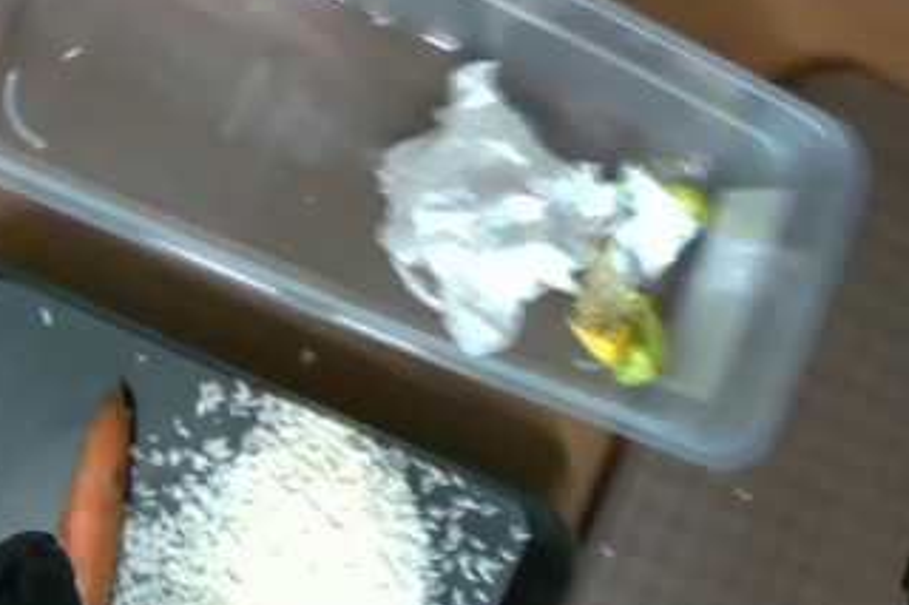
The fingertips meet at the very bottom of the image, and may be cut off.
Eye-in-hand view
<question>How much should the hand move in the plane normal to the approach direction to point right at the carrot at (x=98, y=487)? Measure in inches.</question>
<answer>left 5.8 inches, down 6.3 inches</answer>
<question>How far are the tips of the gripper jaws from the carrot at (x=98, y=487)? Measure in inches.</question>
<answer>11.7 inches</answer>
